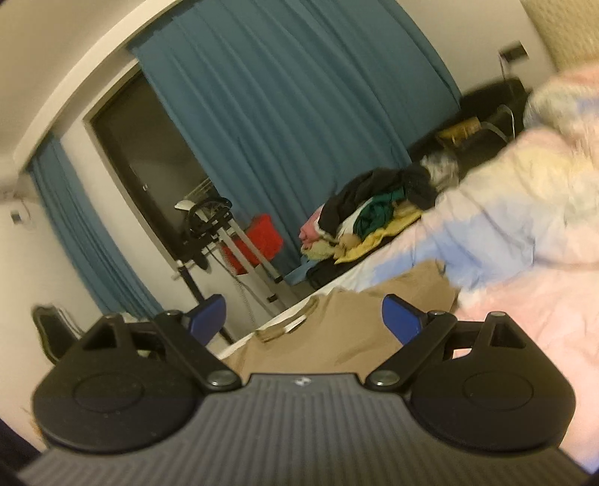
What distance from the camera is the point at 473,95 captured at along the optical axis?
1324mm

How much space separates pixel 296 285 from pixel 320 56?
54.52 inches

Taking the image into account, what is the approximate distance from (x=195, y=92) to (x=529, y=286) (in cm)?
180.0

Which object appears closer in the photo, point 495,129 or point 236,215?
point 495,129

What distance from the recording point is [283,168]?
5.355 feet

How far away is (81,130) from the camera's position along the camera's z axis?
1531 mm

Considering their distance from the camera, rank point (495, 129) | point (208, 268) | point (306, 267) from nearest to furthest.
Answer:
point (495, 129) < point (306, 267) < point (208, 268)

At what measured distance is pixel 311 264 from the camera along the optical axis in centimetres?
146.3

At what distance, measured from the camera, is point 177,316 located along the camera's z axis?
0.09 metres

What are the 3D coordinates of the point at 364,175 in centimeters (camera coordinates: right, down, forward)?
(29.8, -28.7, 133.7)

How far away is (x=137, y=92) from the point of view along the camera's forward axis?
1628 mm

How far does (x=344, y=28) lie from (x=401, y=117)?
2.314 ft

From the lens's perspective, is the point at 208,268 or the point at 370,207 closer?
the point at 370,207

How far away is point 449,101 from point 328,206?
1.24 meters

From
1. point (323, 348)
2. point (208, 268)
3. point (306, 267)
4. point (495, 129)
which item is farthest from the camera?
point (208, 268)

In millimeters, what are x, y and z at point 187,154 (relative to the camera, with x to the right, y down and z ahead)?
(-816, -550, 1774)

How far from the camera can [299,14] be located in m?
1.38

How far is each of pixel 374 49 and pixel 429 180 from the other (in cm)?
98.3

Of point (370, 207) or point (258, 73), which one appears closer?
point (370, 207)

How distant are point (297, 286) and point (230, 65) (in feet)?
4.54

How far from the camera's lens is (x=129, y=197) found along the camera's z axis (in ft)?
5.67

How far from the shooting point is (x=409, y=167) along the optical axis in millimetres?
1300

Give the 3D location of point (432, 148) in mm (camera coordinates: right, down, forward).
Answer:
(812, -533, 1564)
